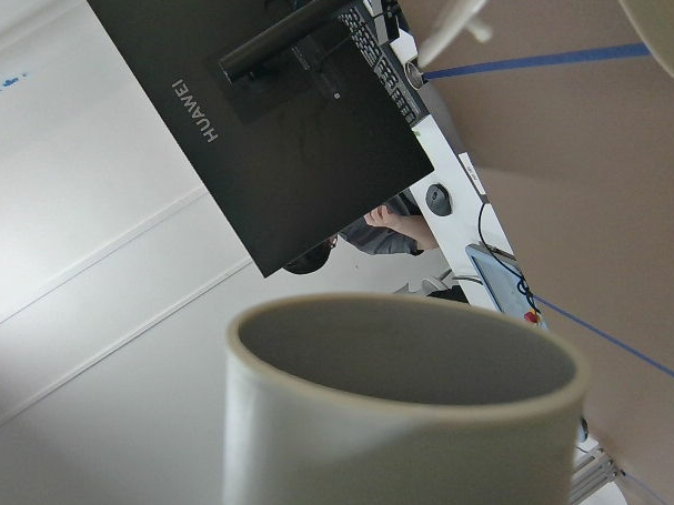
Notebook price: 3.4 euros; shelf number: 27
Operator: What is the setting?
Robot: It looks like an office or lab workspace with desks and white walls, seen at a tilt.
Operator: Can you tell how far point (140, 288) is from the camera?
Robot: about 2.62 m
Operator: Estimate the true distance between point (669, 336) and the black monitor located at (287, 128).
Robot: about 0.57 m
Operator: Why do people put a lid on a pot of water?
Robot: To make it boil faster.
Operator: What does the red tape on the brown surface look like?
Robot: The tape is blue, not red.
Operator: depth check: point (280, 145) vs point (669, 336), which is farther
Robot: point (280, 145)
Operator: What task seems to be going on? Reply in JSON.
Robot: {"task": "unclear, possibly handling a cup", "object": "light-coloured cup"}
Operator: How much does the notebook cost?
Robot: The notebook costs 3.4 euros.
